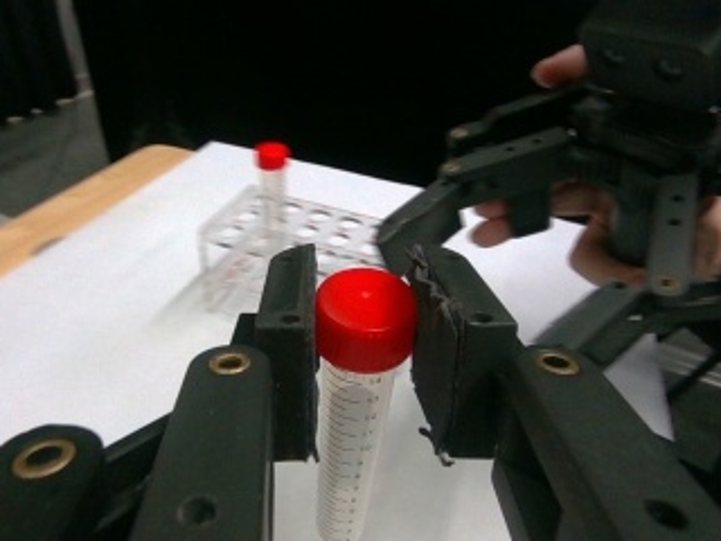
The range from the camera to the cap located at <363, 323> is 8.4 cm.
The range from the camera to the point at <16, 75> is 200.2 cm.
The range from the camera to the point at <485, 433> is 7.1 cm.
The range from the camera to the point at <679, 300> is 15.1 cm.
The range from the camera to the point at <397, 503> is 26.7 cm.
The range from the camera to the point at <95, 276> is 39.2 cm.
